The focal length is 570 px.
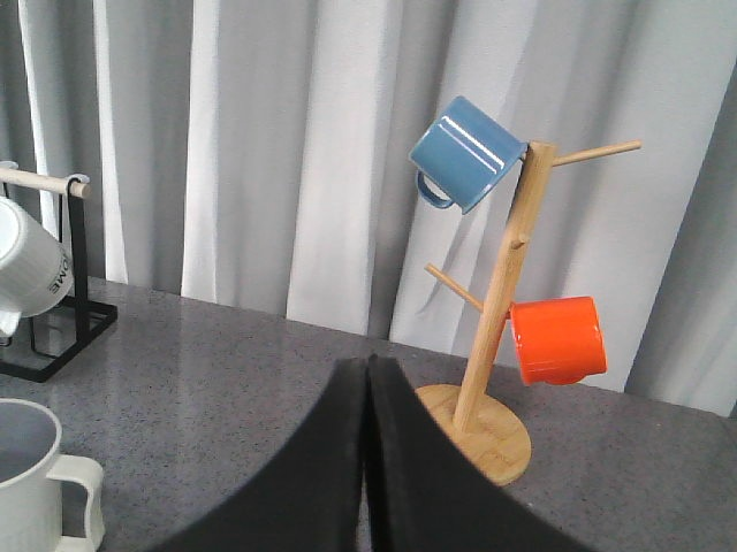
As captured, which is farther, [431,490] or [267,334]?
[267,334]

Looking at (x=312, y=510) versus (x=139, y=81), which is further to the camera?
(x=139, y=81)

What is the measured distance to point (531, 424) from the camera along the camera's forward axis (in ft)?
1.936

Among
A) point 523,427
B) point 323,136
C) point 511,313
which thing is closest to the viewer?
point 511,313

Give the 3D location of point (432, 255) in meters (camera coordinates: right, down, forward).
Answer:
(0.077, -0.008, 0.644)

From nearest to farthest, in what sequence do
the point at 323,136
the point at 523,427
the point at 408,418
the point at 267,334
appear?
the point at 408,418, the point at 523,427, the point at 323,136, the point at 267,334

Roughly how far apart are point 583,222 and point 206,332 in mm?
434

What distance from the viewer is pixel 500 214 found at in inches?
23.87

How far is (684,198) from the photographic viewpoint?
1.828ft

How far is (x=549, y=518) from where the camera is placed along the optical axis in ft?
1.574

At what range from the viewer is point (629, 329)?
628 mm

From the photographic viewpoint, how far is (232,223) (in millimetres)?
676

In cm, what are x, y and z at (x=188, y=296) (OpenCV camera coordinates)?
(-22.6, 4.3, 72.7)

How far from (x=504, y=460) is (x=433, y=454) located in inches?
19.01

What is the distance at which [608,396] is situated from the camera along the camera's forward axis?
662 millimetres

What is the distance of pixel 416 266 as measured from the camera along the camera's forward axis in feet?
2.168

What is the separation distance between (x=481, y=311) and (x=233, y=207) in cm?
32.3

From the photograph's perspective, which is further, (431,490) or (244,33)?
(244,33)

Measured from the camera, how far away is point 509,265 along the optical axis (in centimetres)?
47.4

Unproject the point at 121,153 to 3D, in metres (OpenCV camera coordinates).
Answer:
(-0.277, -0.125, 0.650)

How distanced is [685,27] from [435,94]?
231 millimetres

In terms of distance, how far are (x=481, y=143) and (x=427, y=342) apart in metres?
0.328

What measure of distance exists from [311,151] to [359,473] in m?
0.571
